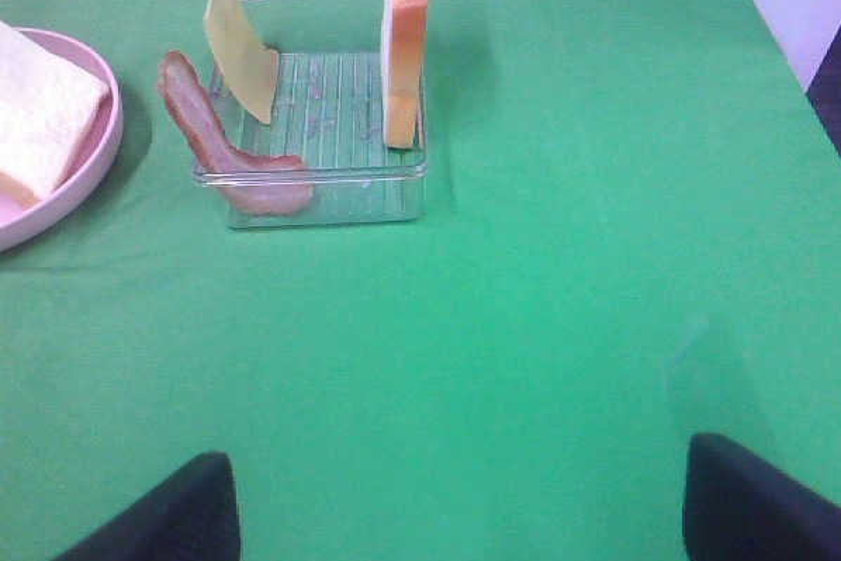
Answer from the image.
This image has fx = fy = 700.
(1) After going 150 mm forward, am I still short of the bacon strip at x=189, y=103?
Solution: Yes.
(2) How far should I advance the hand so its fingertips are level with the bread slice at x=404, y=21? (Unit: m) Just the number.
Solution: 0.319
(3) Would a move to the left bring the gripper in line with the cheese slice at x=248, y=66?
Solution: Yes.
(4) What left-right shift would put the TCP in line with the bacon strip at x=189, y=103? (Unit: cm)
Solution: left 13.8
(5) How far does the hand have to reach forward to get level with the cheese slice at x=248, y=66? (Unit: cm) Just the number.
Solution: 40.7
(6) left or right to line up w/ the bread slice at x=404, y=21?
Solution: left
